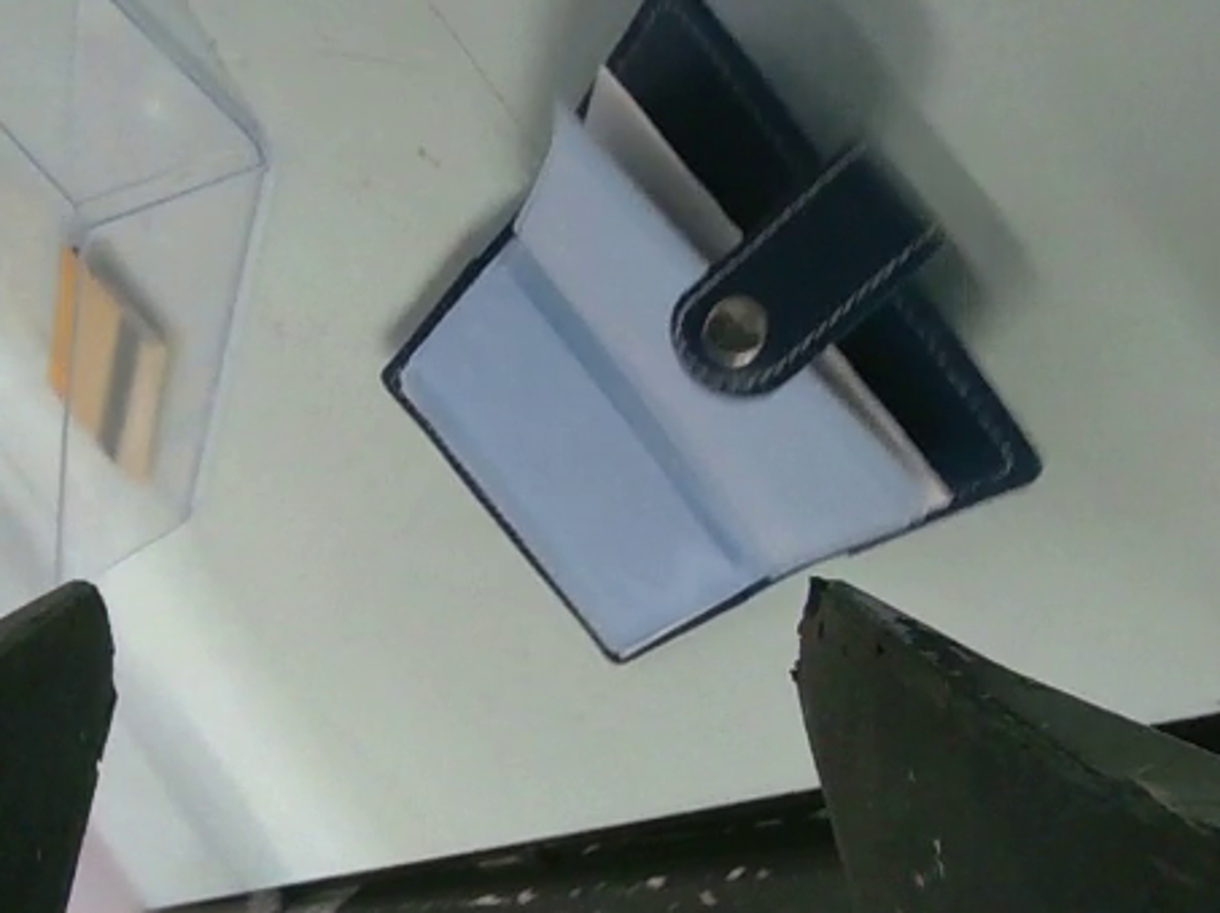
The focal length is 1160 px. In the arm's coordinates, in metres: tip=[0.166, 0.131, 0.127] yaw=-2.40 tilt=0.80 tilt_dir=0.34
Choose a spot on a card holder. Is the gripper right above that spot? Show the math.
Card holder: pixel (809, 292)
Where the gripper would land: (790, 380)
Gap right in the image: about 0.006 m
Gap up in the image: about 0.023 m
Image right, in the arm's axes = (cos(yaw), sin(yaw)) = (cos(-2.40), sin(-2.40)) = (-0.737, -0.675)
Image up, in the arm's axes = (-sin(yaw), cos(yaw)) = (0.675, -0.737)
Move = gap right * image right + gap up * image up = 0.006 * (-0.737, -0.675) + 0.023 * (0.675, -0.737) = (0.011, -0.021) m
Goal = tip + move = (0.166, 0.131) + (0.011, -0.021) = (0.177, 0.110) m
Distance to move = sqrt(0.011^2 + (-0.021)^2) = 0.024 m
Lined up (within 0.02 m)? 0.024 >= 0.02, so no
